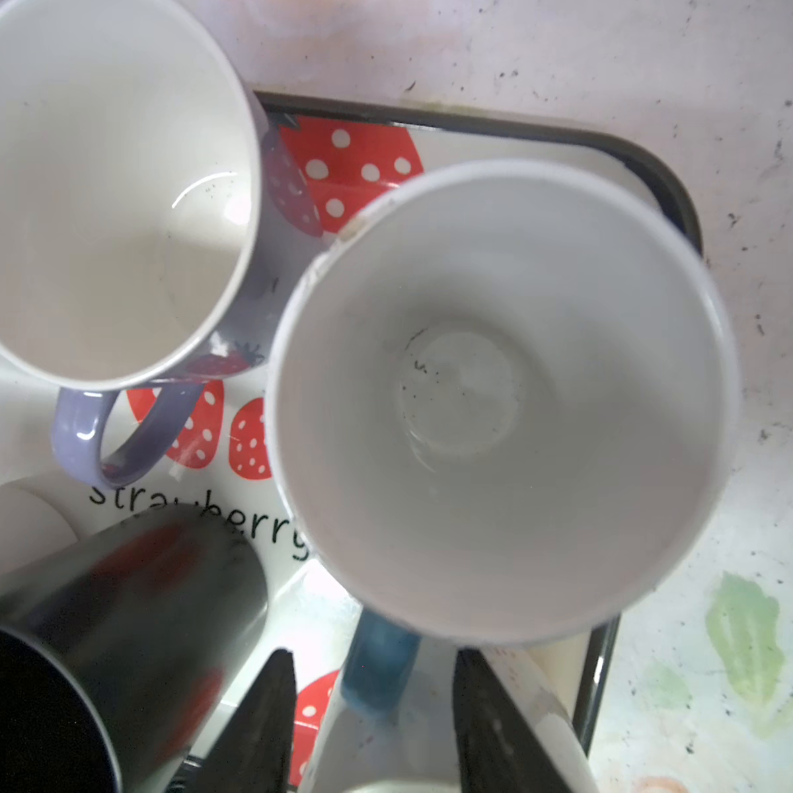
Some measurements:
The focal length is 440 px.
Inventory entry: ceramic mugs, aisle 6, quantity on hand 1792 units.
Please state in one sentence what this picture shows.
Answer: The picture shows several mugs on a strawberry-patterned tray, viewed from above, with the dark fingers of a gripper at the lower edge.
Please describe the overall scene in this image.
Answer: Several mugs, including ones with pale interiors and a dark one, stand on a tray decorated with red, white-dotted strawberries. The tray rests on a pale surface marked with dark specks and a green patch. Two dark gripper fingers reach in from the bottom of the view, near a blue handle.
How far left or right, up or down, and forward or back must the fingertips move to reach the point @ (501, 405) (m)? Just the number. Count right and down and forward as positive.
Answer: (+0.051, -0.015, +0.092)
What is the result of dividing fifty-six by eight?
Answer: Fifty-six divided by eight is seven.
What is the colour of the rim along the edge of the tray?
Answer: Black or dark grey.
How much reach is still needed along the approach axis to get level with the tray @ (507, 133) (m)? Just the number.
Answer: 0.121
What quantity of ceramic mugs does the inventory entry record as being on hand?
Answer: The entry records 1792 units on hand.
